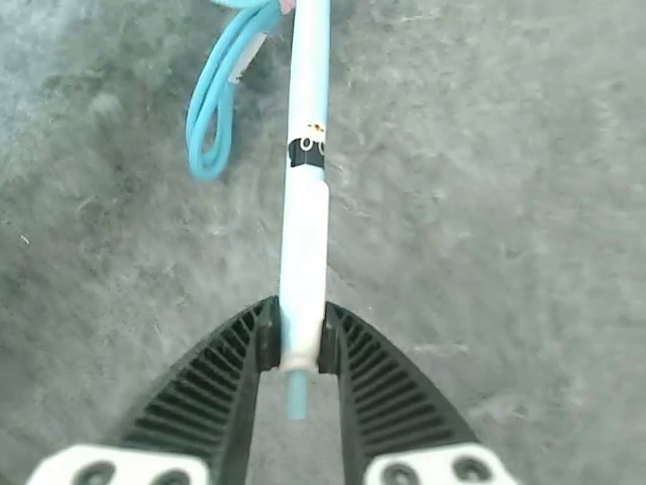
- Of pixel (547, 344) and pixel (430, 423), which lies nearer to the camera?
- Pixel (430, 423).
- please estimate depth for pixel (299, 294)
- 133 mm.
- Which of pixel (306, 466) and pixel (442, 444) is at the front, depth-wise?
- Pixel (442, 444).
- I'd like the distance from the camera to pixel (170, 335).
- 243 mm.
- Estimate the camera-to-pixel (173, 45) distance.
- 245 mm.
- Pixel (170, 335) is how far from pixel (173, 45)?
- 155 mm.
